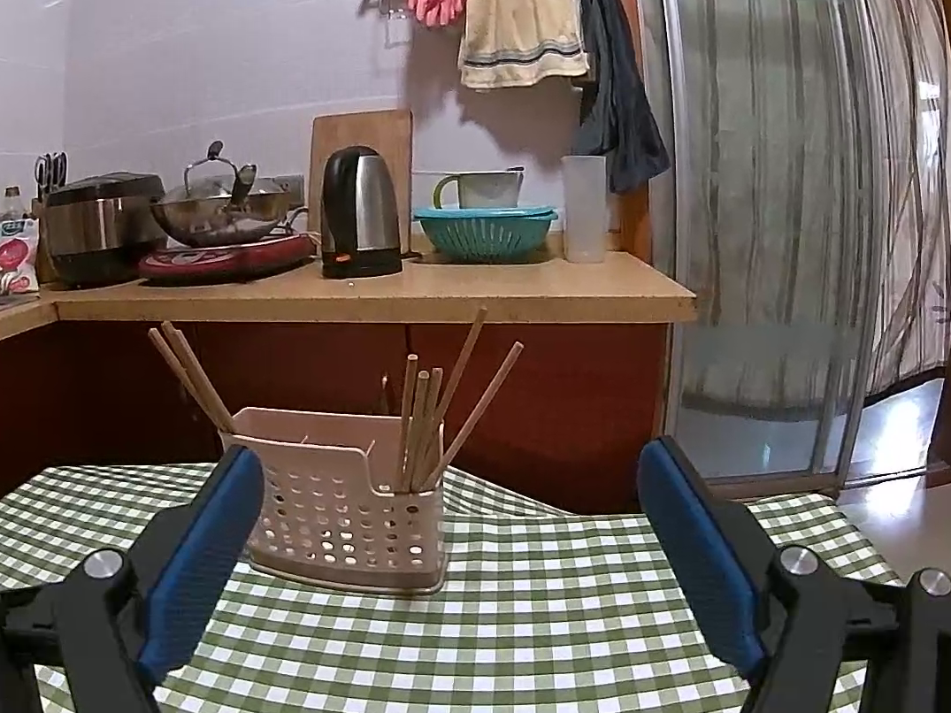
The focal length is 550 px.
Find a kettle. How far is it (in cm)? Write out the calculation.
Location: (358, 195)
Edge pixels: (321, 213), (396, 208)
Size in the image = sqrt((396 - 321)^2 + (213 - 208)^2) = 75 px
Physical size: about 13.4 cm
Distance = focal length * physical size / size in the image = 550 * 13.4 / 75 = 98.3 cm
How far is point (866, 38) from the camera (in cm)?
109.1
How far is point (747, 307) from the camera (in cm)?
148.8
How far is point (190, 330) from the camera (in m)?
0.824
